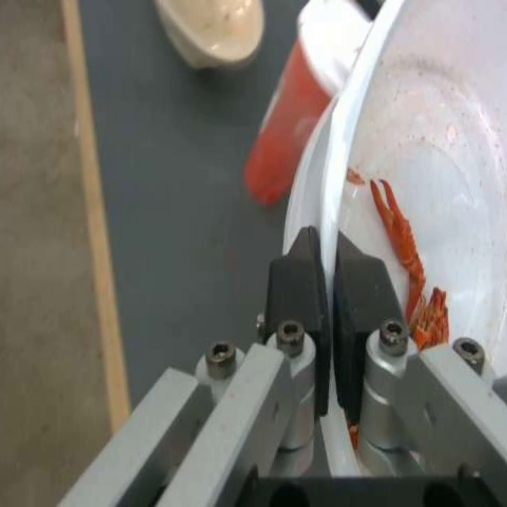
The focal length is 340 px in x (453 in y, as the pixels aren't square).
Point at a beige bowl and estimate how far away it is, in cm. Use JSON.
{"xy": [212, 32], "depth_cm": 46.6}
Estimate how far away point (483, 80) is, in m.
0.196
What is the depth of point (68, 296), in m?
1.047
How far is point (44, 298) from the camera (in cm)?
101.9
